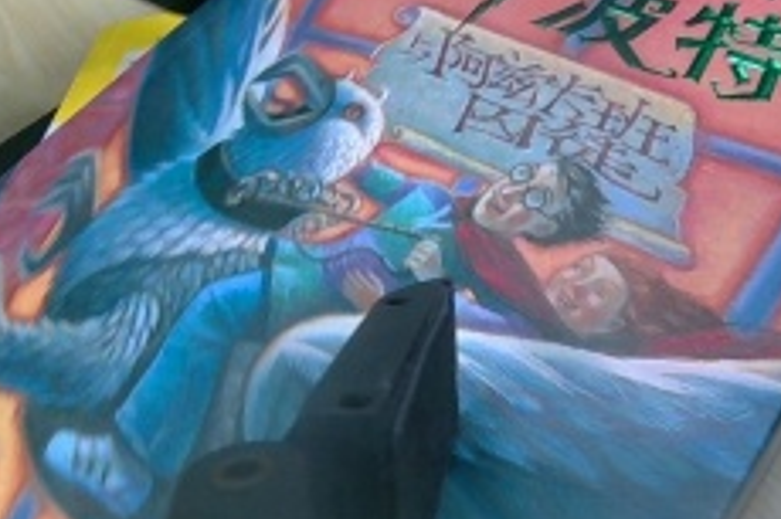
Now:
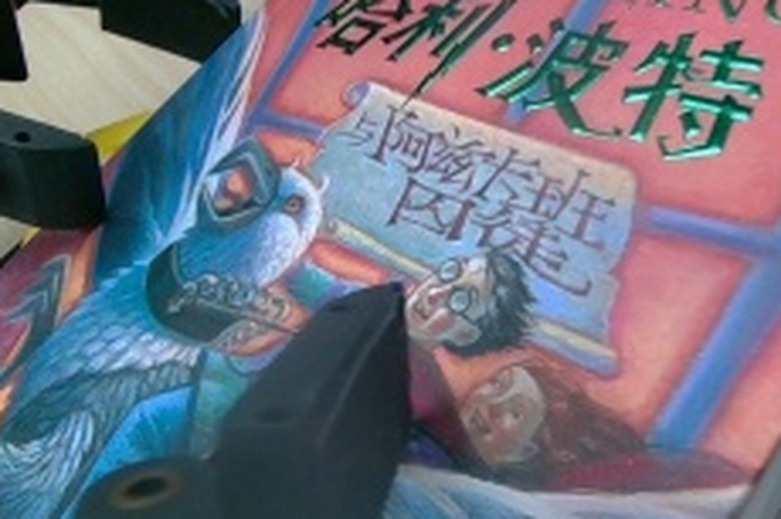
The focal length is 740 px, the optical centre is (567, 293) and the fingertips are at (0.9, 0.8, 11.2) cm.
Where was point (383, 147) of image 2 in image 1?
[441, 65]
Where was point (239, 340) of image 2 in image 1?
[309, 230]
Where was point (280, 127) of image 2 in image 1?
[328, 42]
